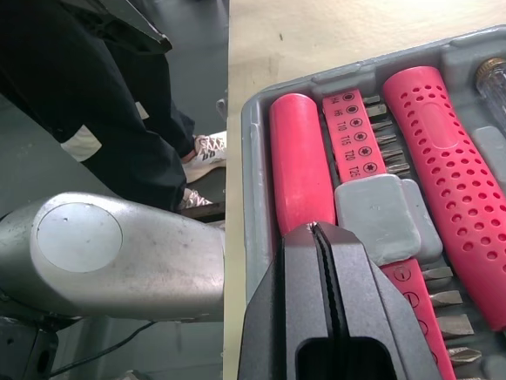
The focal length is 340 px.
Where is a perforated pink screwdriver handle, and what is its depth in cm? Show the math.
Pixel: (486, 244)
Edge pixels: (433, 215), (497, 184)
Span in the image = √((497 − 433)² + (215 − 184)²) = 71 px
True span ≈ 2.1 cm
Distance = focal length × true span ÷ span in the image = 340 × 2.1 ÷ 71 = 10.1 cm
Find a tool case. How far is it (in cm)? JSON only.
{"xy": [457, 57], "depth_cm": 13.7}
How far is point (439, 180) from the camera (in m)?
0.111
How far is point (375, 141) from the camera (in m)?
0.129
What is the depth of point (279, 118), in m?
0.141
